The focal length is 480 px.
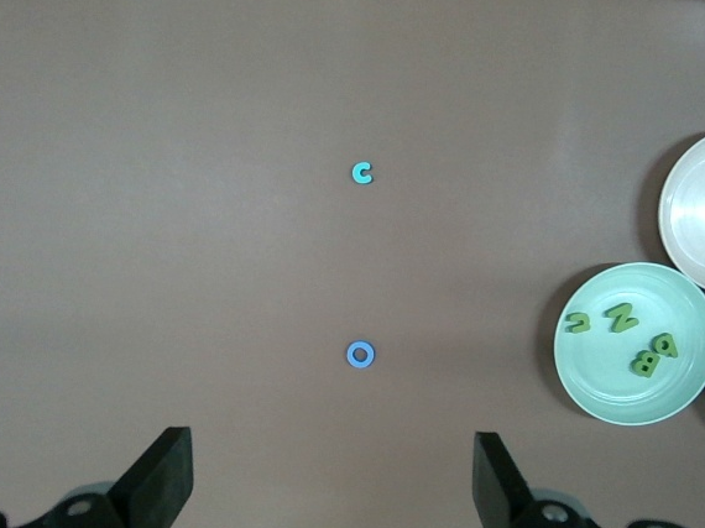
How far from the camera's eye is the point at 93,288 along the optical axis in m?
0.589

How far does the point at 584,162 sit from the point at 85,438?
2.306 feet

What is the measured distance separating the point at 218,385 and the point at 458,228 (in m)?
0.352

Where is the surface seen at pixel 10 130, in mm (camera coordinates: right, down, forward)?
(-406, -159, 578)

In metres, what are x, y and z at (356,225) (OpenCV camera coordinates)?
(0.005, -0.046, 0.579)

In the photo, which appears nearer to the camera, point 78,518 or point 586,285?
point 78,518

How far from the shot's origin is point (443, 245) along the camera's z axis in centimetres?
57.9

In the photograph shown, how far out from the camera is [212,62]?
0.569 metres

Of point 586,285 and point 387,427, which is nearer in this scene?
point 586,285

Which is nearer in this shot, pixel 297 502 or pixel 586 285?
pixel 586 285

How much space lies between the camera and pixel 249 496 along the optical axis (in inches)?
23.73

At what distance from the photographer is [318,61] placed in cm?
56.7

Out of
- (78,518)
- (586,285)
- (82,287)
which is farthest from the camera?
(82,287)

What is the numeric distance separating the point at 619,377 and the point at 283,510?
1.483ft

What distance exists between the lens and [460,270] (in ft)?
1.904

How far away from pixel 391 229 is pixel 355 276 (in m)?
0.071

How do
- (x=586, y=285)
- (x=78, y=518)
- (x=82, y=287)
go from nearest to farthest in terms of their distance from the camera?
1. (x=78, y=518)
2. (x=586, y=285)
3. (x=82, y=287)

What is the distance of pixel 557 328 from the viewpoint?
556mm

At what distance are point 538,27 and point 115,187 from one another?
53.7cm

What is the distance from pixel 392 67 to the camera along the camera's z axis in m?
0.566

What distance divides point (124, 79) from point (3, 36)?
14.7 centimetres

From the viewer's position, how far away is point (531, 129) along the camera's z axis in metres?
0.568

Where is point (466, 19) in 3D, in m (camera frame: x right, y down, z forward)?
(0.134, -0.287, 0.561)
